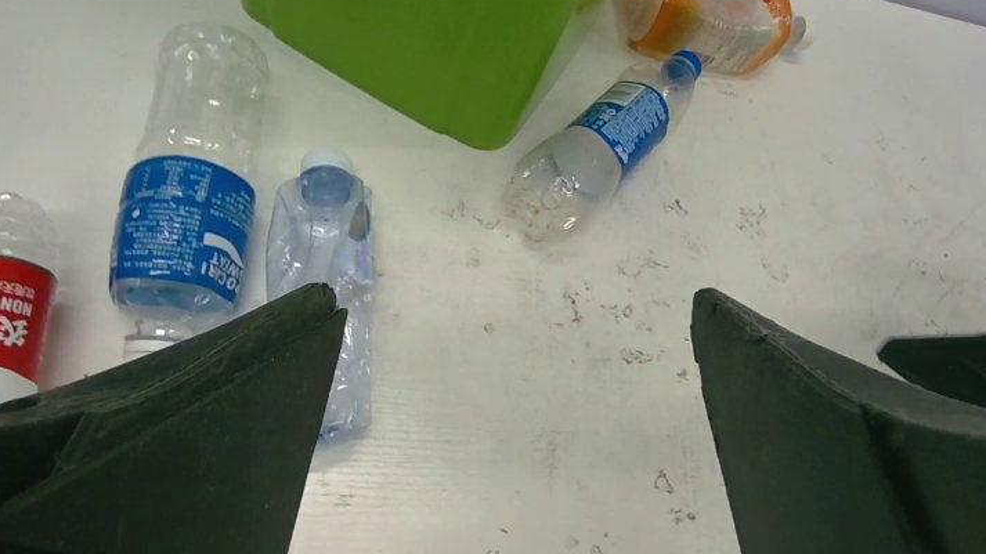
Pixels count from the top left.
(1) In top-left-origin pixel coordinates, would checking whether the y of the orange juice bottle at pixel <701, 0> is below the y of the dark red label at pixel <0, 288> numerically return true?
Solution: Yes
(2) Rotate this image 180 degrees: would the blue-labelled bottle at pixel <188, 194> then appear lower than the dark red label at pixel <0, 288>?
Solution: Yes
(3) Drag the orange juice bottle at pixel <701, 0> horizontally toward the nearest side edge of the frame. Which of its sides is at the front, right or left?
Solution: Right
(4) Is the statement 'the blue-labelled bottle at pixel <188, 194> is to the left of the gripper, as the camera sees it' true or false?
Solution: True
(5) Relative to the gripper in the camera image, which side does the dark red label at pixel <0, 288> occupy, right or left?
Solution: Left
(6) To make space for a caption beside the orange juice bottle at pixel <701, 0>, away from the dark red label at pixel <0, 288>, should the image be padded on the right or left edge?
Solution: Right
